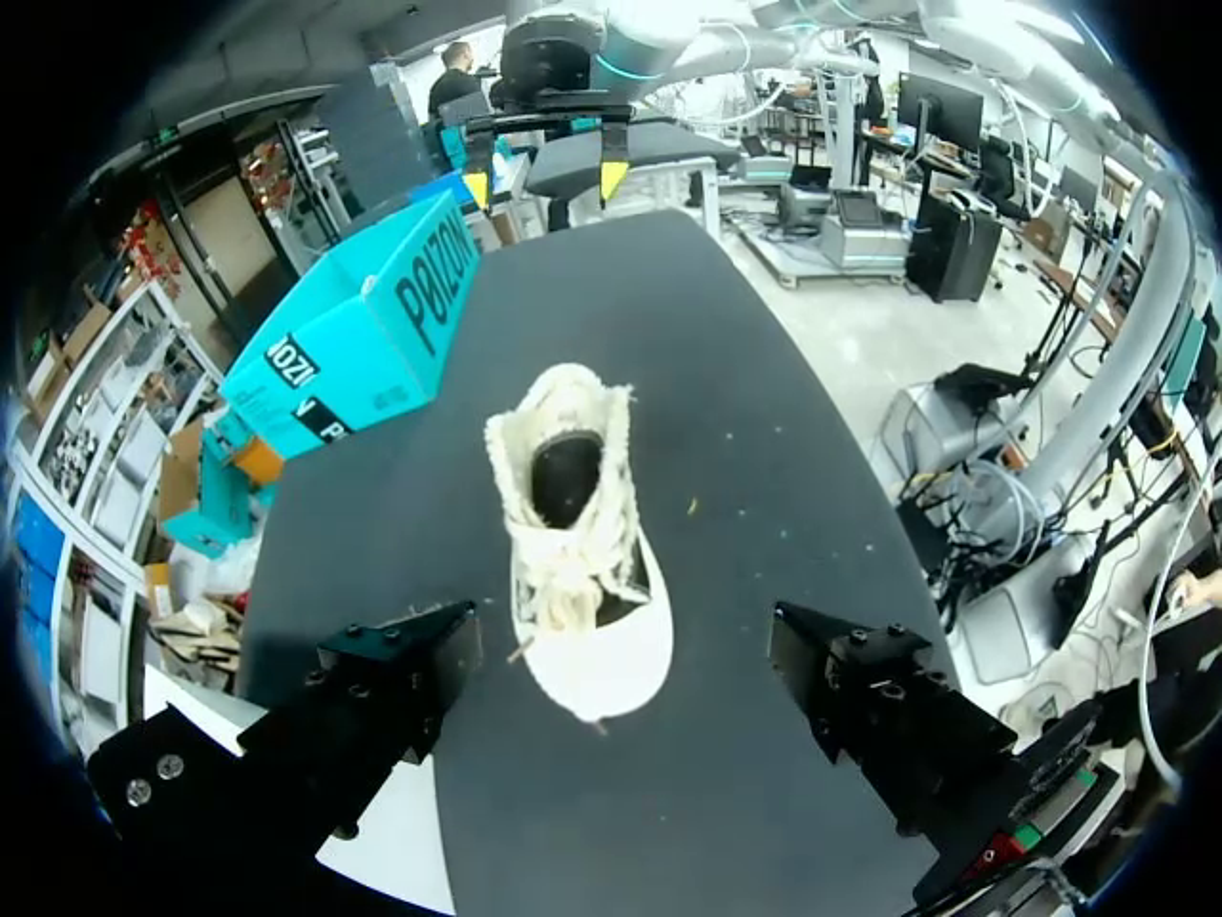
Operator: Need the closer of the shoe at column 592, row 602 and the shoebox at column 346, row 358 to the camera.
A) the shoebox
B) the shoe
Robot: B) the shoe
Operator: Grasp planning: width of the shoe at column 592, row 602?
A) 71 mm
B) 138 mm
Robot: A) 71 mm
